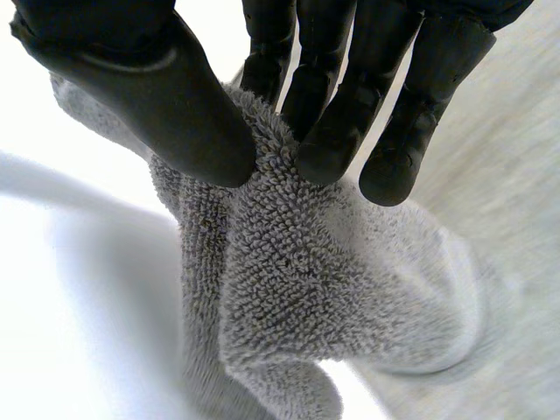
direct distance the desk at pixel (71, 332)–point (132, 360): 6.1cm
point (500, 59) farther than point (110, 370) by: 26.3cm
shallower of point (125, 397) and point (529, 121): point (125, 397)
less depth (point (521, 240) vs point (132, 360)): point (132, 360)
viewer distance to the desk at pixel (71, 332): 31.1cm
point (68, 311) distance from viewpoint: 32.5cm
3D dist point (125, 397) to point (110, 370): 2.8cm
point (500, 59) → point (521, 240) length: 30.2cm
